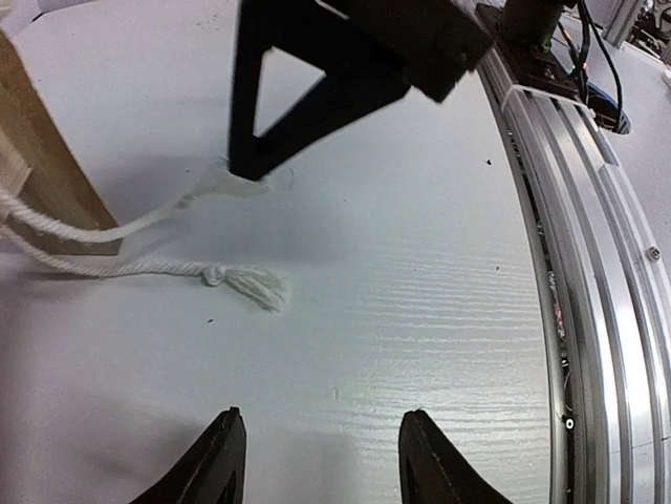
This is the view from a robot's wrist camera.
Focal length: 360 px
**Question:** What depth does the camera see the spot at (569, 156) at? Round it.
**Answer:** 0.23 m

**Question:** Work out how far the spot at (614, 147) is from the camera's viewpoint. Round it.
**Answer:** 0.24 m

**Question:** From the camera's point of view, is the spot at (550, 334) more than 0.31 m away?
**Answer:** no

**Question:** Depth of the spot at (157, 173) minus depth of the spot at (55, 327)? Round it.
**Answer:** 0.06 m

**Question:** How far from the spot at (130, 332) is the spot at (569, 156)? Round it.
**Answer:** 0.31 m

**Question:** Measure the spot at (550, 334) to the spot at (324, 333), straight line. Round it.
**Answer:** 0.12 m

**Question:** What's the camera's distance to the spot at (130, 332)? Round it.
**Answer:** 0.16 m

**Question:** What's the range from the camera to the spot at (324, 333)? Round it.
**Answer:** 0.16 m

